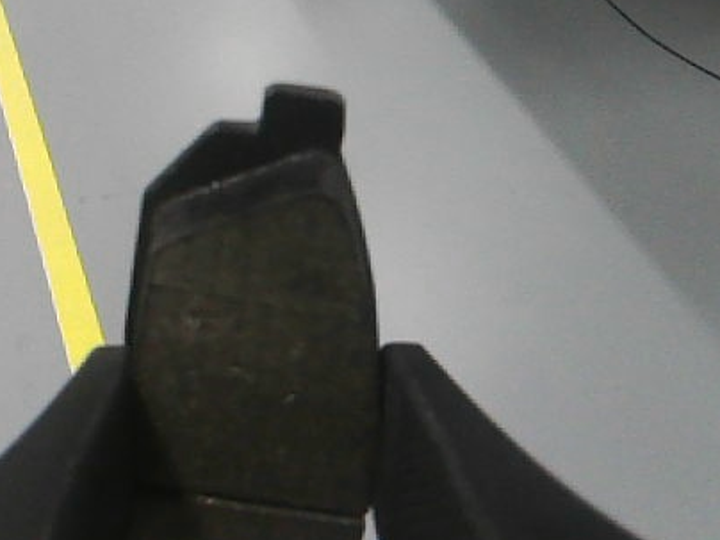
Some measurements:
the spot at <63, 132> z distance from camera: 5 feet
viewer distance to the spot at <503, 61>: 7 feet
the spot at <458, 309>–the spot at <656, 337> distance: 1 foot
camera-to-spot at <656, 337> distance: 5 feet
